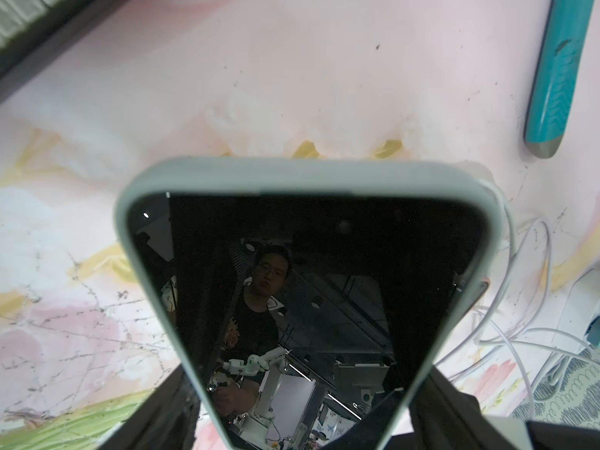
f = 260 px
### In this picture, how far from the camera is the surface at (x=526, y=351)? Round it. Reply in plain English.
The estimated depth of the surface at (x=526, y=351) from the camera is 17 in.

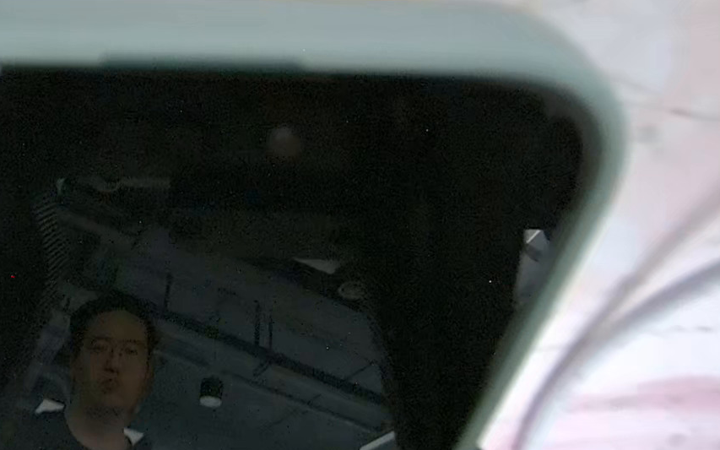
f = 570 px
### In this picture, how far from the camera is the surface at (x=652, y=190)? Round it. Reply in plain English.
The estimated depth of the surface at (x=652, y=190) from the camera is 4 in.

